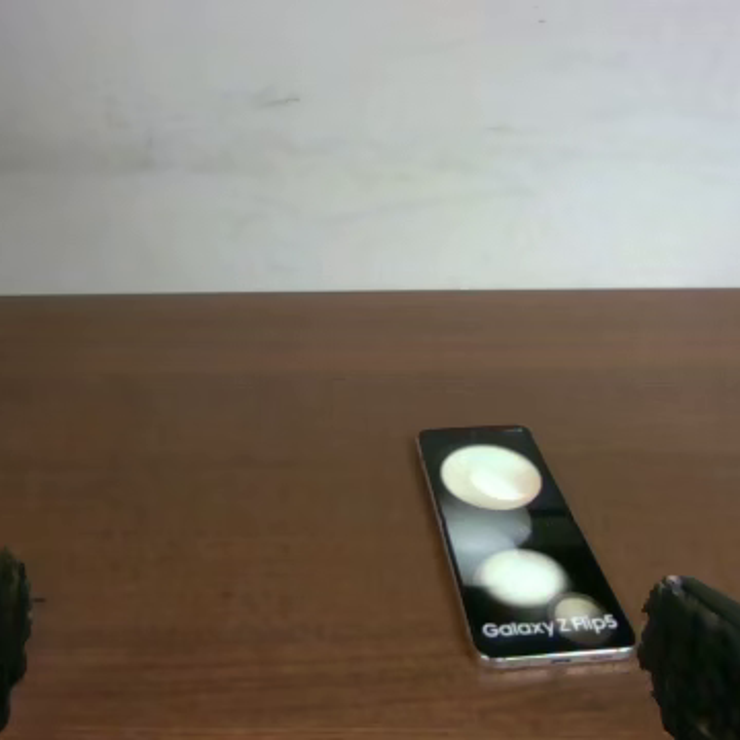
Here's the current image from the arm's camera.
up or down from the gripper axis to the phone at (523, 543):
down
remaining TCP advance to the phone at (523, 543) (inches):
8
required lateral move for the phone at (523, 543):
right
